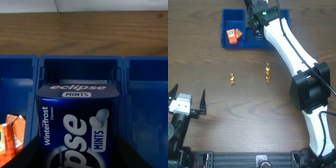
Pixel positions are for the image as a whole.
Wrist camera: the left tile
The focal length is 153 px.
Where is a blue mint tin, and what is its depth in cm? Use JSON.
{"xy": [76, 122], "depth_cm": 6.8}
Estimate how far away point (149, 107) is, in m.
0.24
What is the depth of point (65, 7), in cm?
28.1
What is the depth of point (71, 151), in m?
0.07
